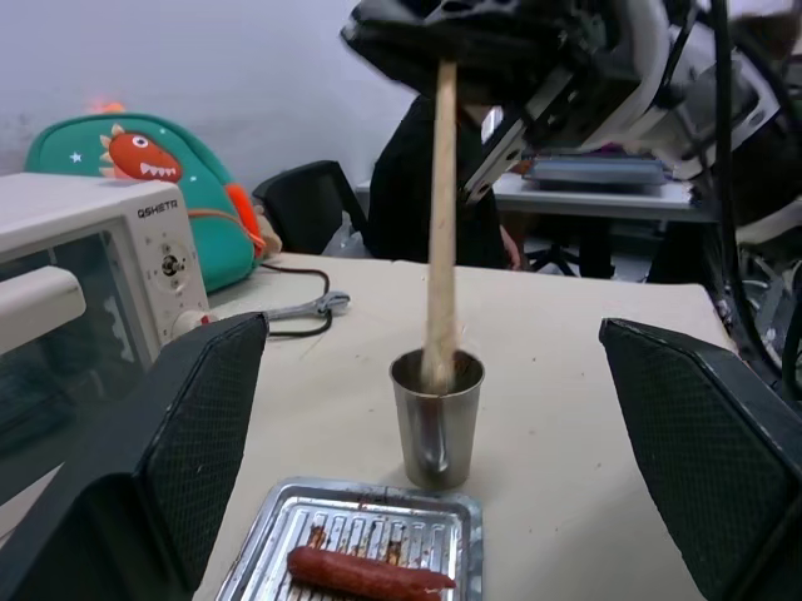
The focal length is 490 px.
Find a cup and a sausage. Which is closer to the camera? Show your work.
Cup: at (436, 412), depth: about 30.3 cm
Sausage: at (370, 576), depth: about 25.5 cm
Compare the depths: 25.5 < 30.3
Closer: sausage
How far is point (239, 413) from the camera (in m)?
0.084
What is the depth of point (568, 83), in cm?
18.7
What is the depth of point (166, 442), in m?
0.060
